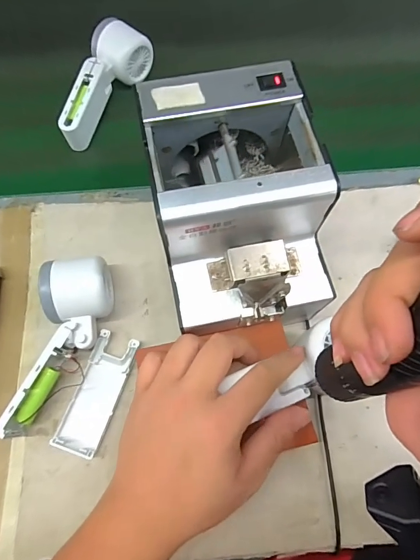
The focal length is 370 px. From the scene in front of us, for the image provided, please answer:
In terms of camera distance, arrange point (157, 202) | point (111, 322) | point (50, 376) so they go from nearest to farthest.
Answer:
point (157, 202) → point (50, 376) → point (111, 322)

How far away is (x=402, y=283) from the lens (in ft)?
0.463

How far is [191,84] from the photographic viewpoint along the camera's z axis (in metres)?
0.280

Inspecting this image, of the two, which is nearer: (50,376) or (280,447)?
(280,447)

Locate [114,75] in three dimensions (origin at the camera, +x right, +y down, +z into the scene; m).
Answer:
(-0.121, -0.258, 0.469)

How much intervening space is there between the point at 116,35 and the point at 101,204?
22.8 centimetres

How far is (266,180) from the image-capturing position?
250 mm

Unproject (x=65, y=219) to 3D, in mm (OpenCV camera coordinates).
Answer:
(-152, -63, 391)

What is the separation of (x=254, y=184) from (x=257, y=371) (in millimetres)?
128

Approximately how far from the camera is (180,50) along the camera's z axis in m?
0.813

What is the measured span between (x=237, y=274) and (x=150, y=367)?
9.7 cm

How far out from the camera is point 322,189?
25.3cm

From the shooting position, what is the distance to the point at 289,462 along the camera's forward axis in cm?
31.6

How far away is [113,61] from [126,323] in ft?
1.065

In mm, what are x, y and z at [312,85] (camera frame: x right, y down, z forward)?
(219, -414, 793)

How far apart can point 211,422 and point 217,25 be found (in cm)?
81.6

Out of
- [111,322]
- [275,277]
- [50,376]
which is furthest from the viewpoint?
[111,322]

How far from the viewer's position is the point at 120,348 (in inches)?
13.82

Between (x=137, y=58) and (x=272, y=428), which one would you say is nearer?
(x=272, y=428)

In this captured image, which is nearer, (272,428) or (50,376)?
(272,428)

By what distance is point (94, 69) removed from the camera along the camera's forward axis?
44.5 centimetres

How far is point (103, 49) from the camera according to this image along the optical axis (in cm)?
45.8

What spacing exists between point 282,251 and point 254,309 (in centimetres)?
5.1
